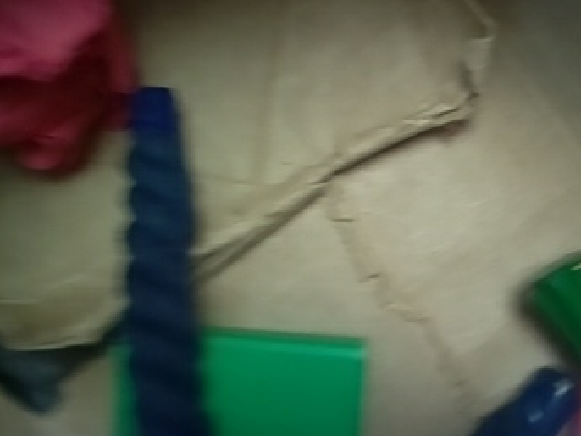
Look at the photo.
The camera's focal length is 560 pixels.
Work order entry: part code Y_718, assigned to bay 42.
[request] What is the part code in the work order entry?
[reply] The part code is Y_718.
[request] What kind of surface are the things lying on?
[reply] Creased brown paper or cardboard
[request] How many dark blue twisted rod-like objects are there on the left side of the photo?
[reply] There is one dark blue twisted rod-like object on the left side.
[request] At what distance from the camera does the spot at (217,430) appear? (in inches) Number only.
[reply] 5
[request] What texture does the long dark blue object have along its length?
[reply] It has a twisted, spiral ridged texture.
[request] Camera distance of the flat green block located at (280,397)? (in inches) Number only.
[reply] 5
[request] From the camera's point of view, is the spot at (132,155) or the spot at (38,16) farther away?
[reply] spot at (132,155)
